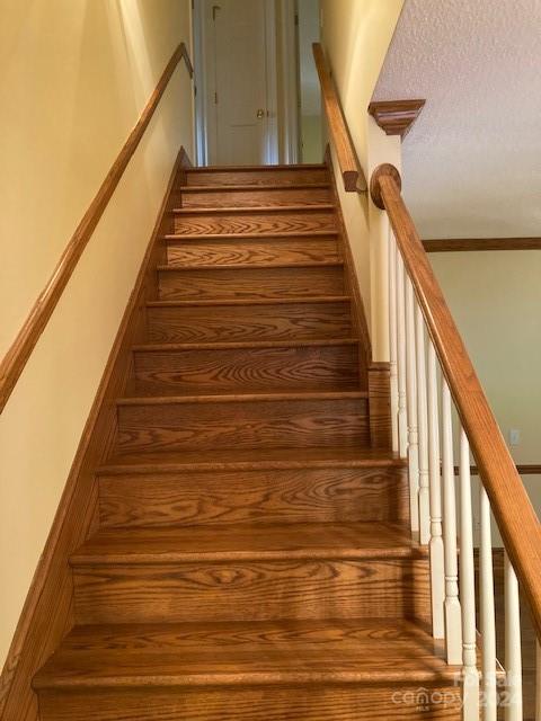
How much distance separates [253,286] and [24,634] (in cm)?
177

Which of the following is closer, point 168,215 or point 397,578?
point 397,578

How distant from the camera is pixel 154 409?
6.82ft

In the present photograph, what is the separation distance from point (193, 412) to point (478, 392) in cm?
112

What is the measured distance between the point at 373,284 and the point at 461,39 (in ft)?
2.41

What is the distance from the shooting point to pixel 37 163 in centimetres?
152

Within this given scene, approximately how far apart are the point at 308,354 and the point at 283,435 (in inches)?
15.4

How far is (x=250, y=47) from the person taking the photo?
17.2 feet

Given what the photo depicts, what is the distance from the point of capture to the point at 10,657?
1.25 meters

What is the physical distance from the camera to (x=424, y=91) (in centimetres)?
183

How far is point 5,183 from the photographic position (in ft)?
4.33

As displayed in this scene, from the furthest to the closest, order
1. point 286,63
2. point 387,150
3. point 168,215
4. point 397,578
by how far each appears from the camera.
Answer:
1. point 286,63
2. point 168,215
3. point 387,150
4. point 397,578

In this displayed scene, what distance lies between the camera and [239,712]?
134 cm

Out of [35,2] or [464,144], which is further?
[464,144]

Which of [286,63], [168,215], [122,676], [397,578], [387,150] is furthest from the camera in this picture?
[286,63]

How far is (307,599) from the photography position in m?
1.56

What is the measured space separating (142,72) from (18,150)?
1569mm

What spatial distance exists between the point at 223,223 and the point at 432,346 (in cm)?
200

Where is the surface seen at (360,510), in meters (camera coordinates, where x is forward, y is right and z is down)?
(1.80, 0.26, 0.44)

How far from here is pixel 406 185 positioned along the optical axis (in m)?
2.78

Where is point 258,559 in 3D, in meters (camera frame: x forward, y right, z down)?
(1.56, -0.03, 0.50)

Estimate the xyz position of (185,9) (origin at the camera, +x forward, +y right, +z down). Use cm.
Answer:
(402, -55, -227)

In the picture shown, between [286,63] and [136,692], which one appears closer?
[136,692]
